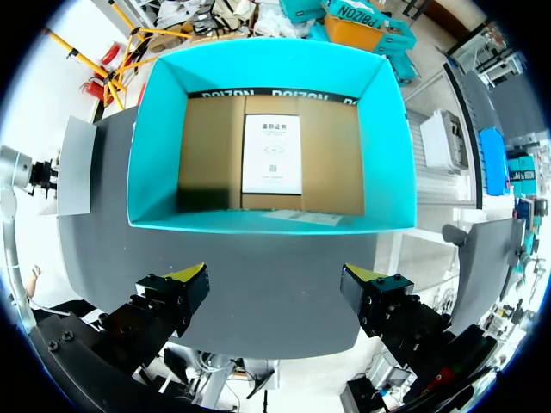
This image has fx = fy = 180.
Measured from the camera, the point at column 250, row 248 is 349 mm away.
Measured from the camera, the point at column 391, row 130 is 235 mm away.
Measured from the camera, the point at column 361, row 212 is 337 mm away.
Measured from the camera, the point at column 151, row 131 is 229 mm away.
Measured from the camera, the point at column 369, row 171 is 316 mm away.
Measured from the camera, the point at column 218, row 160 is 342 mm away.
